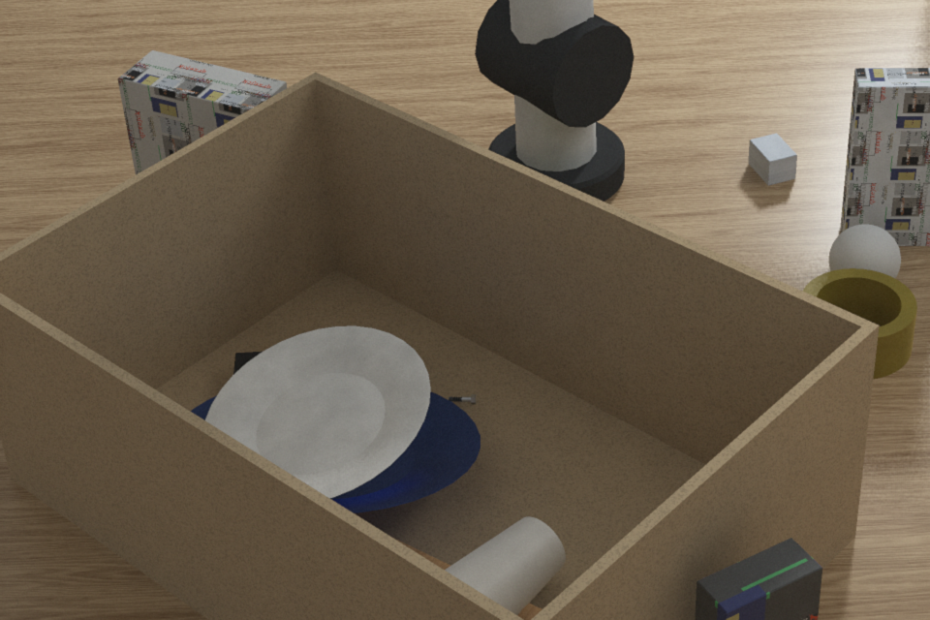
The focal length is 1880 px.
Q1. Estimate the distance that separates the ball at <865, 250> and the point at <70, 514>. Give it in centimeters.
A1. 76 centimeters

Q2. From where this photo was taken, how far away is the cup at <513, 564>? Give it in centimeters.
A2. 144 centimeters

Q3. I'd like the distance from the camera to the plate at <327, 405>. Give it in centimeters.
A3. 154 centimeters

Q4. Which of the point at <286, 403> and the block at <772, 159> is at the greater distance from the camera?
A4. the block at <772, 159>

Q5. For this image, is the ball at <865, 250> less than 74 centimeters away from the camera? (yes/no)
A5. no

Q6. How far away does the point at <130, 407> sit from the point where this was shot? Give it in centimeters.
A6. 140 centimeters

